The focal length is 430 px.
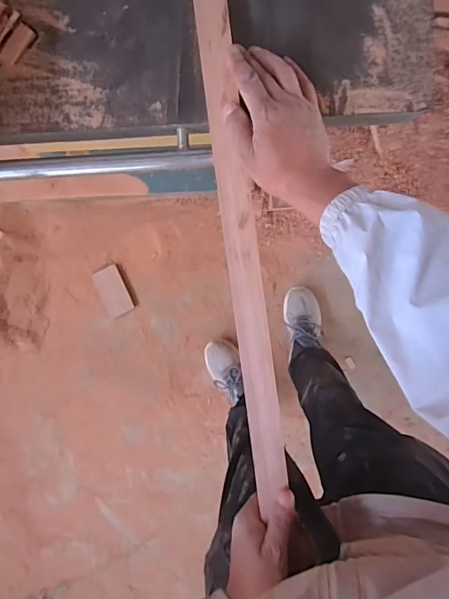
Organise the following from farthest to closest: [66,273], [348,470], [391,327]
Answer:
[66,273] → [348,470] → [391,327]

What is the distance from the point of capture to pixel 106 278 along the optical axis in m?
1.308

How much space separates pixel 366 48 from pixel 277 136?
157 mm

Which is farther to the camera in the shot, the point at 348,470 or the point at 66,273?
the point at 66,273

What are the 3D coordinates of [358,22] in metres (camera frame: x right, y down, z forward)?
(0.142, -0.295, 0.435)

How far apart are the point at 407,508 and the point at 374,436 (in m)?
0.165

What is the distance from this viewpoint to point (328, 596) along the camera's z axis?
1.127 ft

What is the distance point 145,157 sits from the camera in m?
0.477

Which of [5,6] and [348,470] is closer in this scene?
[5,6]

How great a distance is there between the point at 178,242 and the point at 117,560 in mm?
981

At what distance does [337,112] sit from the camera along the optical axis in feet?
1.482

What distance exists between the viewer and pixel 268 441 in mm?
475

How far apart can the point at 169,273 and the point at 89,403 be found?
18.53 inches

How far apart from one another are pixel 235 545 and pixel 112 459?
3.199 ft

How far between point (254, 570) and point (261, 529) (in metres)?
0.036

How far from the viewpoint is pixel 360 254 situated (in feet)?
1.167

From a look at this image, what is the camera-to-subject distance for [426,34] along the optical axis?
439 millimetres

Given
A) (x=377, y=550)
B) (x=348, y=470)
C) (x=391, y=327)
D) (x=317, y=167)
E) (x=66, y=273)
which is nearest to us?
(x=391, y=327)

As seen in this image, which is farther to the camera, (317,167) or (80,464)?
(80,464)

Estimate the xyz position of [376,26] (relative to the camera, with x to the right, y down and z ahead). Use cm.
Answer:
(16.2, -29.2, 43.8)

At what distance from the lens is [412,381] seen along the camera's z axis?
0.337 meters

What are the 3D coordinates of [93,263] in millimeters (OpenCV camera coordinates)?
(-406, -119, 1322)

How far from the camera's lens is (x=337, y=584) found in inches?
13.85
